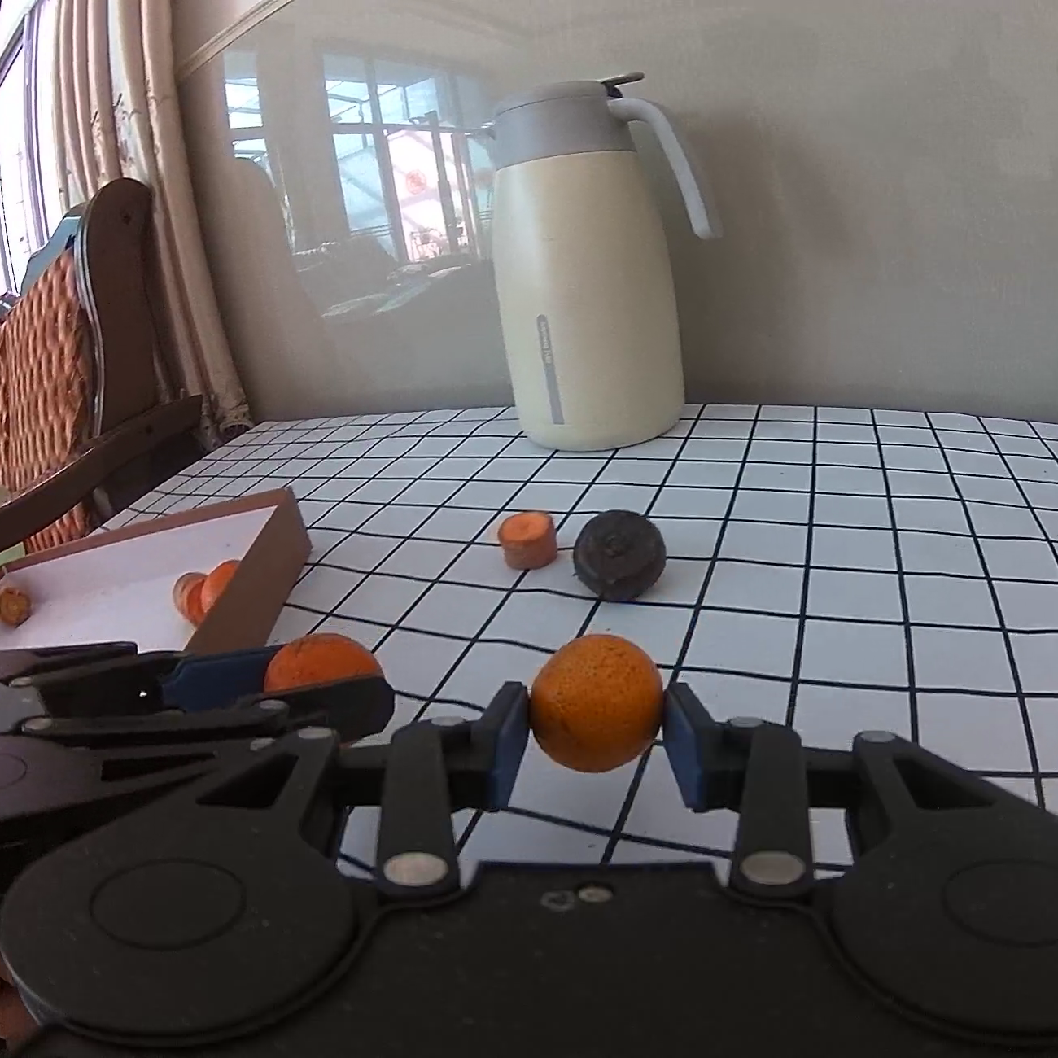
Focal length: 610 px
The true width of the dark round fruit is 0.041 meters.
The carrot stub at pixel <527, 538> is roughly 0.028 meters across.
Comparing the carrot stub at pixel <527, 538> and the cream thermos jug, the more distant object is the cream thermos jug.
